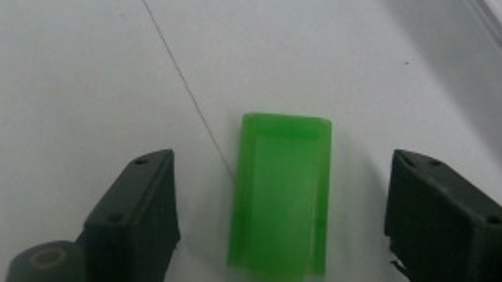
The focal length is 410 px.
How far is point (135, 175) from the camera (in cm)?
8.2
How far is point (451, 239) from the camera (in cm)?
7.2
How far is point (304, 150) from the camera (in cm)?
10.2
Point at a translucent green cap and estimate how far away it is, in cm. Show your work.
Position in the image: (277, 237)
Edge pixels: (275, 280), (288, 116)
Size in the image = sqrt((288 - 275)**2 + (280 - 116)**2) = 165 px
Physical size ~ 4.0 cm
Distance = focal length * physical size / size in the image = 410 * 4.0 / 165 = 9.9 cm
